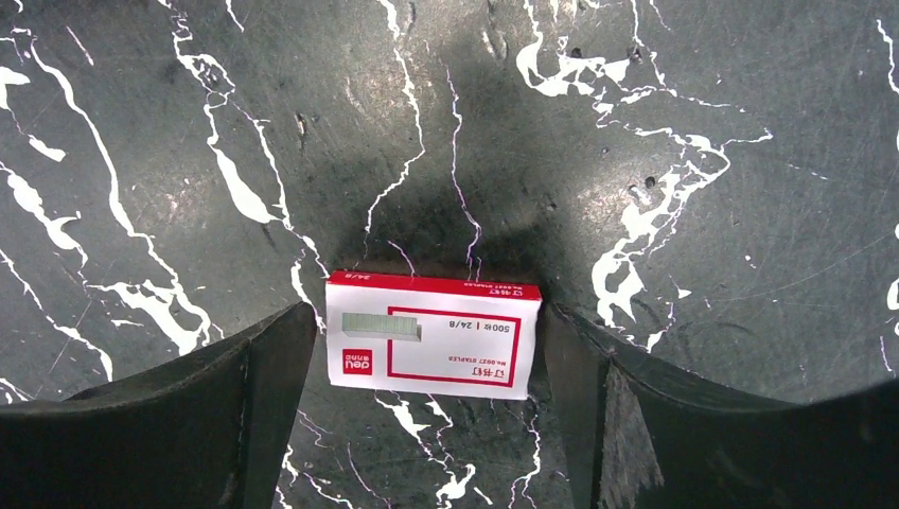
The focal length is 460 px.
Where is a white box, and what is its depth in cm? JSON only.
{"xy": [457, 352], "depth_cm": 15.2}
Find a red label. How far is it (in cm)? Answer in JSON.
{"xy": [357, 357], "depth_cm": 15.4}
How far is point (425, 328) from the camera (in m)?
0.150
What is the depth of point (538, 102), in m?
0.134
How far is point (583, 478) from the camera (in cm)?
10.8
